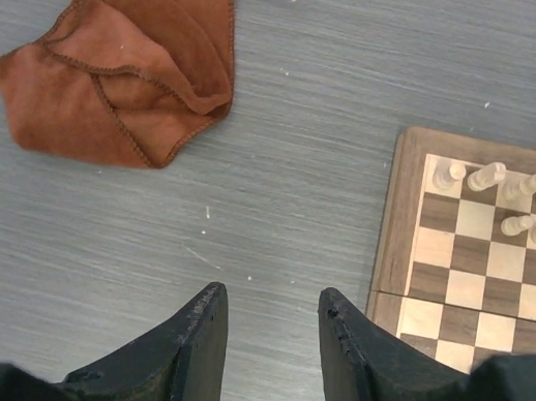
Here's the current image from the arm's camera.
Given the gripper's current pointing direction, how far ahead of the fingertips is the rumpled brown cloth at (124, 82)?
23.9 centimeters
Relative to my fingertips, how far to the side is the rumpled brown cloth?
Left: 11.8 centimeters
